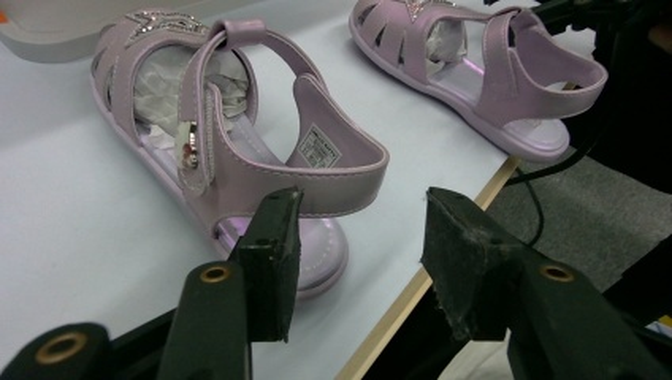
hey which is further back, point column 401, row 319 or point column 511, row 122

point column 511, row 122

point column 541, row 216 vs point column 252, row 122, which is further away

point column 541, row 216

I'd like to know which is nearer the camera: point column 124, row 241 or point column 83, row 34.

point column 124, row 241

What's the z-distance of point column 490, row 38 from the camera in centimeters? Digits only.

19.2

